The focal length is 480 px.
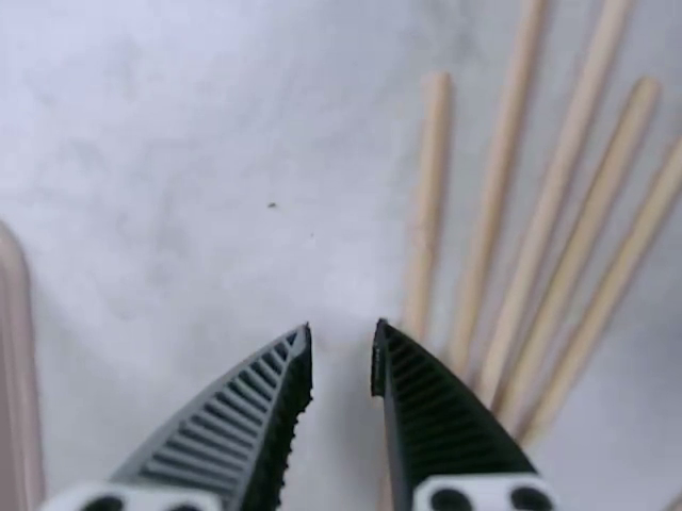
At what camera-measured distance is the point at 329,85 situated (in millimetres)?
116

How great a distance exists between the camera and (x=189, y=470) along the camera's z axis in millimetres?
82

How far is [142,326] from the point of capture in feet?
0.47

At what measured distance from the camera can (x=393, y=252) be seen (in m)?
0.12

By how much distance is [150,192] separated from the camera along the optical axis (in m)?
0.13

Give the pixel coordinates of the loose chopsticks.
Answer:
(541,228)

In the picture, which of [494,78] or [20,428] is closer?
[494,78]

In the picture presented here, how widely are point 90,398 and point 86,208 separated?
0.06 metres

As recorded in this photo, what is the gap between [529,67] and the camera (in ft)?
0.35

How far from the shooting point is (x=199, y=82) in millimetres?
120

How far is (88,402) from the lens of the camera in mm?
155

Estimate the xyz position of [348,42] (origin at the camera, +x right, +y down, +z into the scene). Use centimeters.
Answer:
(0.2, -5.0, 11.2)

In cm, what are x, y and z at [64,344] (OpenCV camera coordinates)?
(-8.6, 2.7, 14.9)

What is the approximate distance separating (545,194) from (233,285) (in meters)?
0.09

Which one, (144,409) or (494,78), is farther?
(144,409)

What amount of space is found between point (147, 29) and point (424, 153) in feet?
0.24

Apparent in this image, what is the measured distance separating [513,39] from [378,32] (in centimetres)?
3.0
